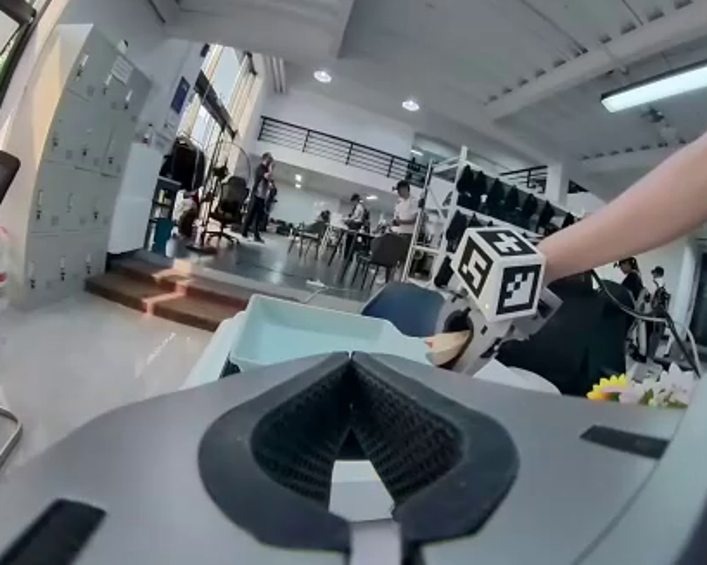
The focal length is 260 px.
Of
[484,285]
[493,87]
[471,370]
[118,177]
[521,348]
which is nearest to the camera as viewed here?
[484,285]

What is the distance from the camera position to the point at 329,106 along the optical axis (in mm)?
4235

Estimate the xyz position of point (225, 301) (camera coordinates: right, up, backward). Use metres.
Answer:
(-1.093, -0.193, -2.150)

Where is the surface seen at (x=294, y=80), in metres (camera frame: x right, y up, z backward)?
(-1.089, 3.642, -3.782)

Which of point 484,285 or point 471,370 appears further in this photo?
point 471,370

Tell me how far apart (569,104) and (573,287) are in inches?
92.06

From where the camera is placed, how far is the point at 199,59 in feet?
8.15

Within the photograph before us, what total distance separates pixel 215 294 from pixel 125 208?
3.789ft

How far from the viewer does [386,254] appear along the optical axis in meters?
3.15

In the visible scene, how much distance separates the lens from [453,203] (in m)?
2.18

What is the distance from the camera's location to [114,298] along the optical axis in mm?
1657

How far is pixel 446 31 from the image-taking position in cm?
153.0

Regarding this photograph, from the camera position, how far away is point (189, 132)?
345.2 centimetres

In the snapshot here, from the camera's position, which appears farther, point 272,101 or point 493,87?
point 272,101

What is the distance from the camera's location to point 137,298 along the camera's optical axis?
5.585ft

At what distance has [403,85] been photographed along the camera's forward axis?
2.29m

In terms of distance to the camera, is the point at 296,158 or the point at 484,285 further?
the point at 296,158

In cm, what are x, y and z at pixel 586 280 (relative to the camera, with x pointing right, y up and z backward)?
(119.1, -4.8, -110.4)

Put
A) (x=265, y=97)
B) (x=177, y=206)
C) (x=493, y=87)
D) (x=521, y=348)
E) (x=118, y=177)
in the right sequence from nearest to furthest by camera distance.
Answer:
(x=521, y=348) < (x=118, y=177) < (x=493, y=87) < (x=177, y=206) < (x=265, y=97)

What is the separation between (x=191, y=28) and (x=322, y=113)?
2945 mm

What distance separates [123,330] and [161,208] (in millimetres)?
2320

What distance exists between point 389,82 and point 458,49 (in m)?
0.81

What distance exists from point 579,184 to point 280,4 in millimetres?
4546
